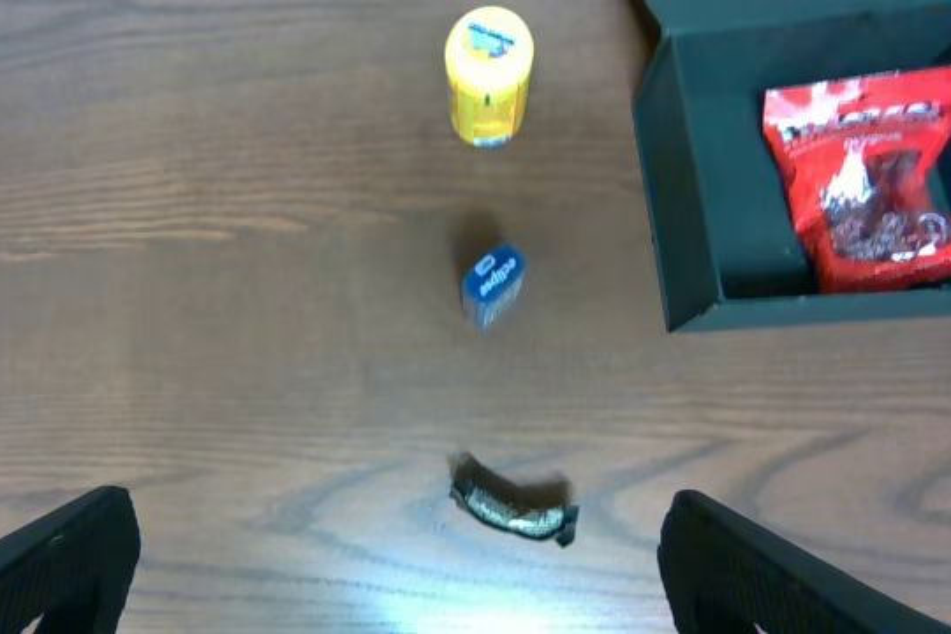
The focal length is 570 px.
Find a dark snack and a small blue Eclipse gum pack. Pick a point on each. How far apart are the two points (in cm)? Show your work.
Dark snack: pixel (532, 511), depth ≈ 35.5 cm
Small blue Eclipse gum pack: pixel (492, 282), depth ≈ 34.0 cm
Difference across the image ≈ 14.4 cm
Depth difference = 35.5 - 34.0 = 1.5 cm
Total distance = √(difference across the image² + depth difference²) = √(14.4² + 1.5²) = 14.5 cm
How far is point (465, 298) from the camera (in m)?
0.359
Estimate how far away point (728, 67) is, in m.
0.394
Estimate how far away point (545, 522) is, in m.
0.351
